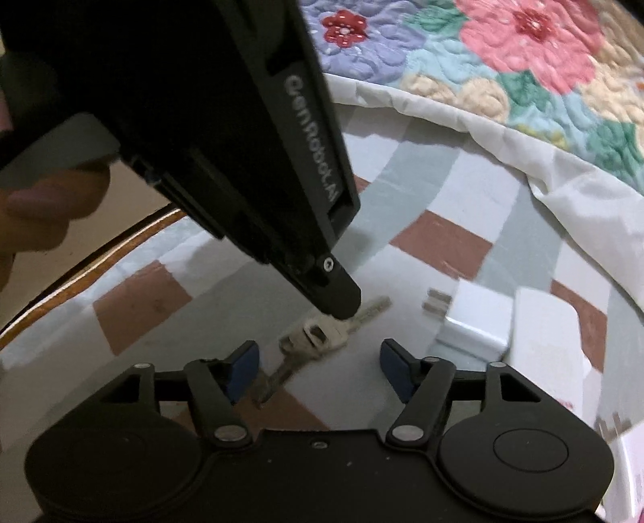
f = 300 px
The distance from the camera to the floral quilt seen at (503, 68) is 18.7 cm.
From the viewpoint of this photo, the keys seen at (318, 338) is 16.7 cm away.
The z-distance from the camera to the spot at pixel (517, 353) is 13.1 cm.
